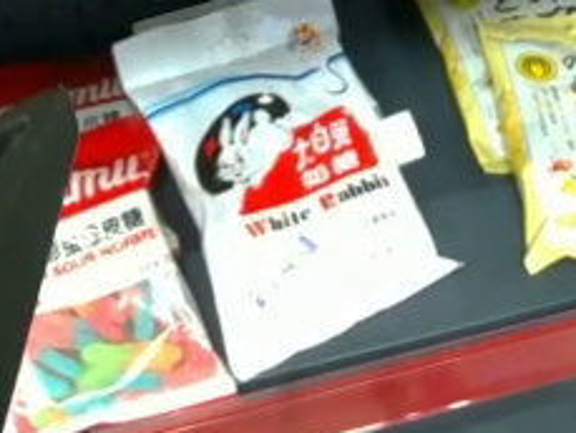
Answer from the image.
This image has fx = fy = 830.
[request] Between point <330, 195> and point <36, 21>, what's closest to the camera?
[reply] point <330, 195>
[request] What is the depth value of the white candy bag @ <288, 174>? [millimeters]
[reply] approximately 475 mm
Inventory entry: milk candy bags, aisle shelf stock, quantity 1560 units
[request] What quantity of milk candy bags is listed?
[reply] The listed quantity is 1560 units.
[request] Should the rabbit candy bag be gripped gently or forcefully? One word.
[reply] Gently
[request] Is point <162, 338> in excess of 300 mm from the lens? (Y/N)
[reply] Y
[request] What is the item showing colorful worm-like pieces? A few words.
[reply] A bag of gummy candy
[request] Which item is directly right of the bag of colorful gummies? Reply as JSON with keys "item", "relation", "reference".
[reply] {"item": "White Rabbit candy bag", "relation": "right of", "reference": "bag of colorful gummies"}
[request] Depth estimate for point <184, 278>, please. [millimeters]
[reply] approximately 457 mm
